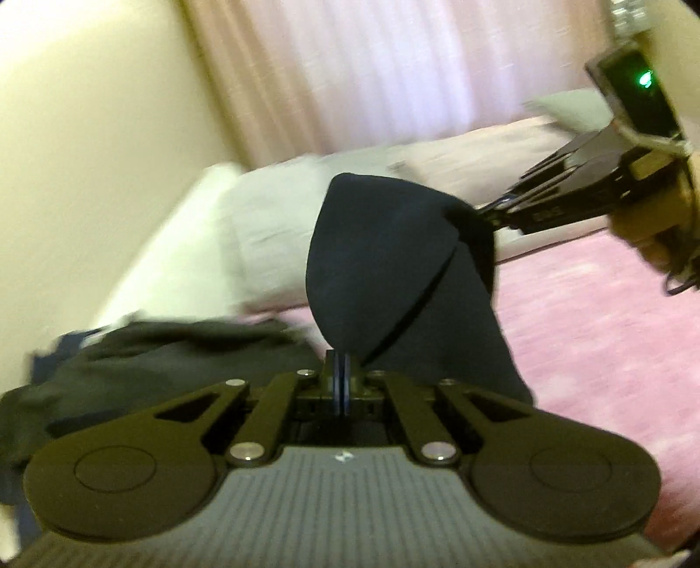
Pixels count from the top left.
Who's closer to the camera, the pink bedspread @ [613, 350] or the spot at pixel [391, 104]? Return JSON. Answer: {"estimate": "pink bedspread @ [613, 350]"}
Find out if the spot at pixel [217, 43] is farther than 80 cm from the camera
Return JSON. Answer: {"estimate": true}
